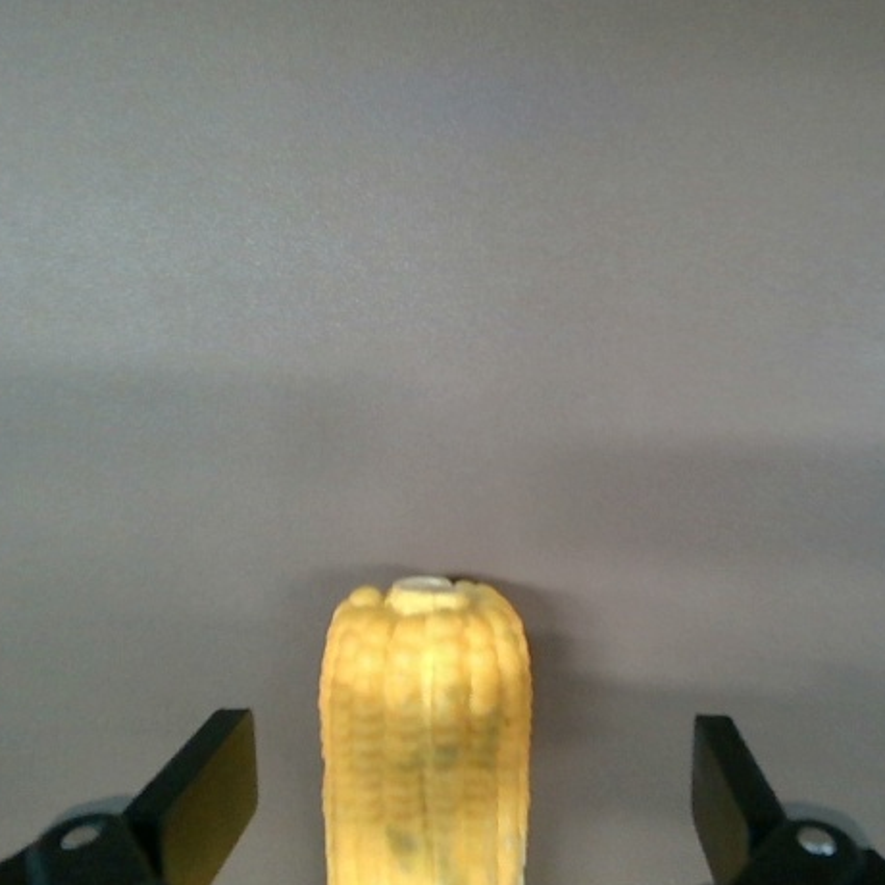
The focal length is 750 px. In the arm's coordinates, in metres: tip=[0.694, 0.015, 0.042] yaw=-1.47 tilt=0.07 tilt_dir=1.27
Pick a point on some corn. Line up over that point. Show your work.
Corn: at (424, 670)
Where the gripper would land: (481, 731)
Offset right in the picture ≈ -0.012 m
Offset up in the picture ≈ 0.015 m
Picture right, in the arm's axes = (cos(yaw), sin(yaw)) = (cos(-1.47), sin(-1.47)) = (0.101, -0.995)
Picture up, in the arm's axes = (-sin(yaw), cos(yaw)) = (0.995, 0.101)
Move = offset right × picture right + offset up × picture up = -0.012 × (0.101, -0.995) + 0.015 × (0.995, 0.101) = (0.014, 0.013) m
Goal = tip + move = (0.694, 0.015) + (0.014, 0.013) = (0.708, 0.028) m
Distance to move = √(0.014² + 0.013²) = 0.019 m
Lined up before moving (within 0.02 m)? 0.019 < 0.02, so yes
